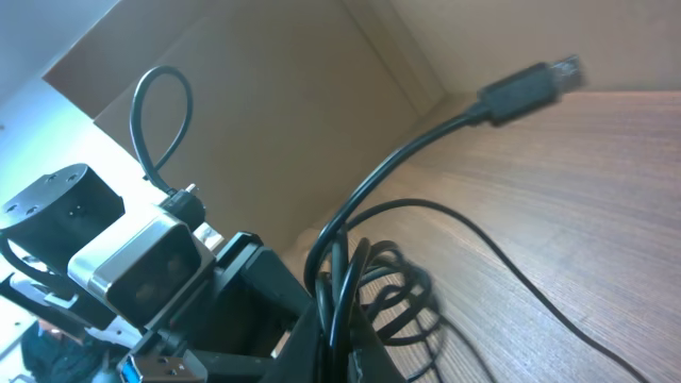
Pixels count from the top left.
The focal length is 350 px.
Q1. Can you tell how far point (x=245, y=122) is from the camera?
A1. 942 mm

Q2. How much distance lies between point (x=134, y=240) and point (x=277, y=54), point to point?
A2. 864 mm

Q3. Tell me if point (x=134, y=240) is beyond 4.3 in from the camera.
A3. yep

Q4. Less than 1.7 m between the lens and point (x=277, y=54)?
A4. yep

